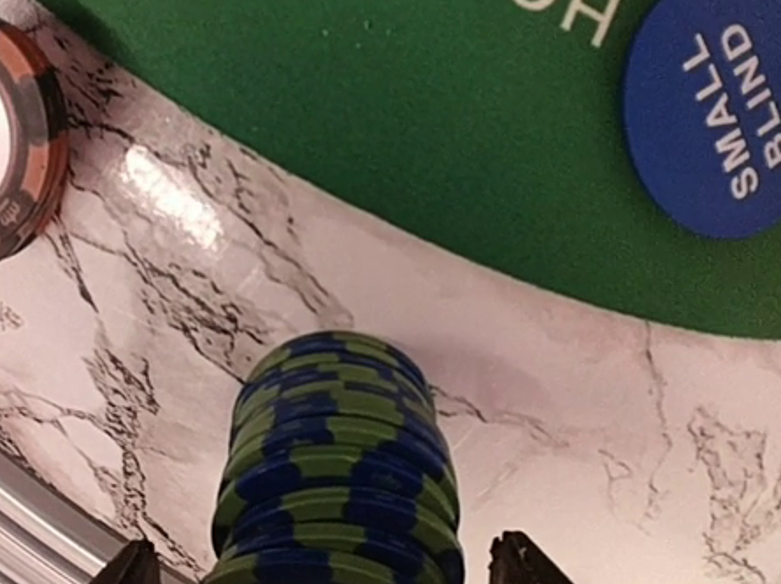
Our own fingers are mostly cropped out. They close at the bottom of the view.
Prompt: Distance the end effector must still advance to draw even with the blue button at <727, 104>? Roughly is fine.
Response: 28 millimeters

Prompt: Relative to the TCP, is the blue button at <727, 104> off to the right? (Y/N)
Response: Y

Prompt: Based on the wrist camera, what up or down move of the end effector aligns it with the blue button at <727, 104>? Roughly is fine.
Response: up 75 millimeters

